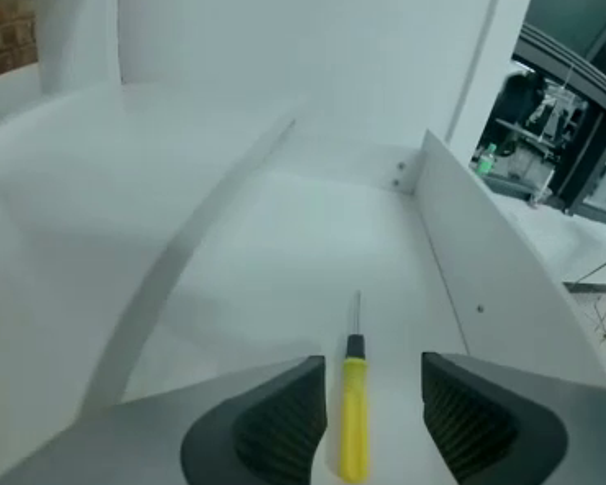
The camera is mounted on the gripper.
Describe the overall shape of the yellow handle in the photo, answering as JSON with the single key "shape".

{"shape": "long and narrow, roughly cylindrical"}

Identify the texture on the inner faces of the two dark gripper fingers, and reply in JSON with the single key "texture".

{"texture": "ridged"}

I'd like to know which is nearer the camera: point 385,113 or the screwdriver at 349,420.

screwdriver at 349,420

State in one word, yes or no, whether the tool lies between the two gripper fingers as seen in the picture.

Yes

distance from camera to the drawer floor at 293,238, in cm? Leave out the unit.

30.0

